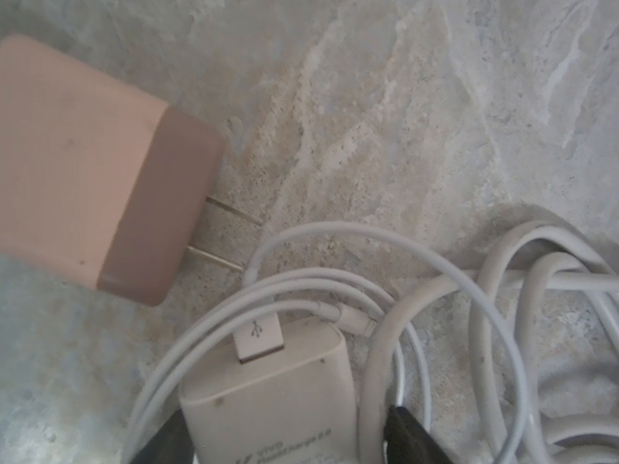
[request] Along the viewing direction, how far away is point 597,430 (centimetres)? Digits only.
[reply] 14.5
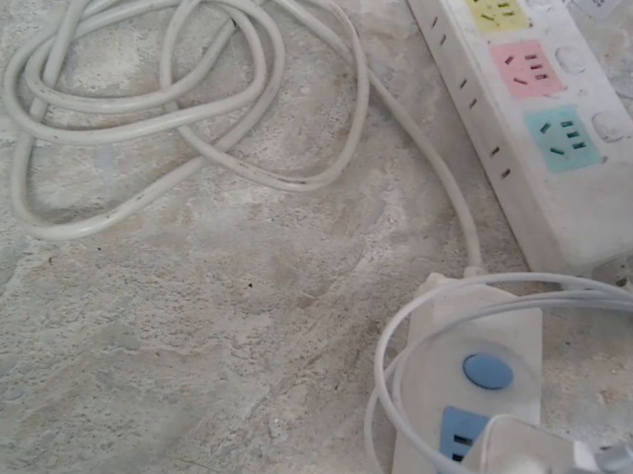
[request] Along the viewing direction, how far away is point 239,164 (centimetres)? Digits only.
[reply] 22.3
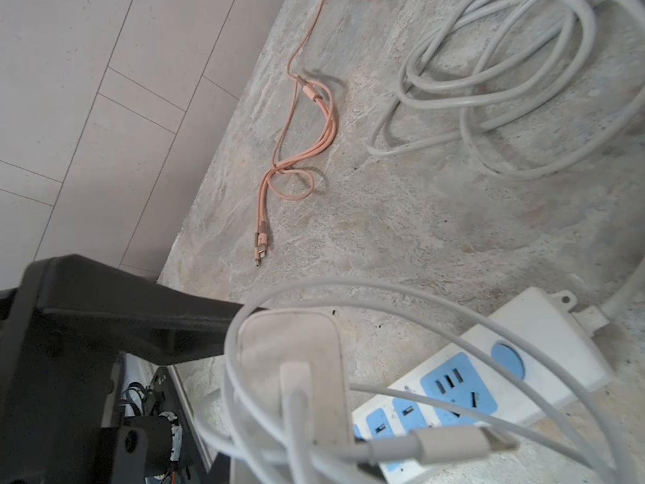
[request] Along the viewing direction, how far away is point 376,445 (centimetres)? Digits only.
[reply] 7.6
